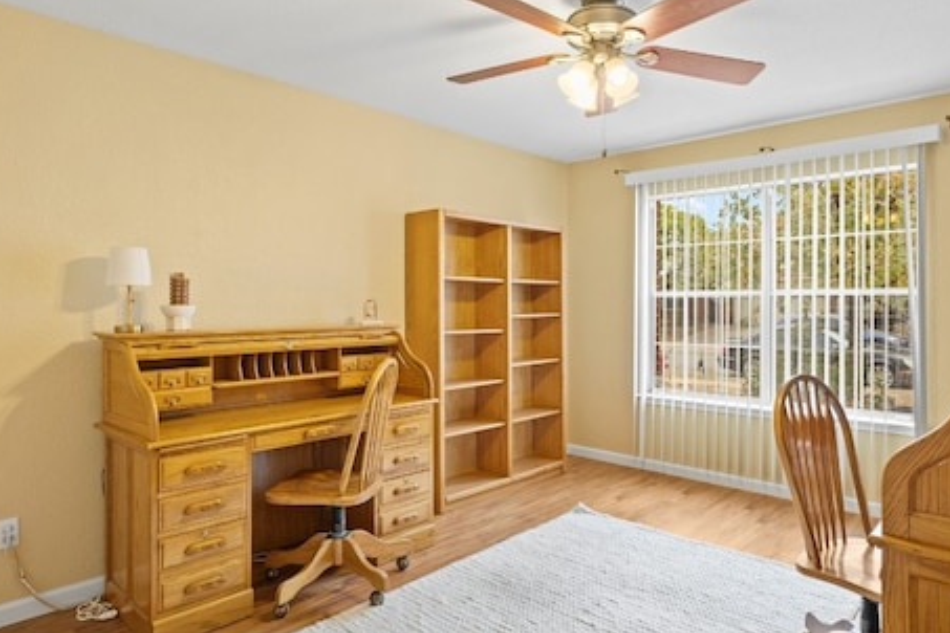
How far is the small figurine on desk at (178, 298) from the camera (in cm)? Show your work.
Edge pixels: (172, 273), (183, 330)
Real span: about 27.5 cm
Span in pixels = sqrt((183 - 172)^2 + (330 - 273)^2) = 58 px
Focal length: about 610 px
Depth = focal length * real span / span in pixels = 610 * 27.5 / 58 = 289.2 cm
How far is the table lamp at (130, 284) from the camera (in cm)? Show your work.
Edge pixels: (129, 246), (129, 332)
Real span: about 37.1 cm
Span in pixels = 332 - 246 = 86 px
Depth = focal length * real span / span in pixels = 610 * 37.1 / 86 = 263.2 cm
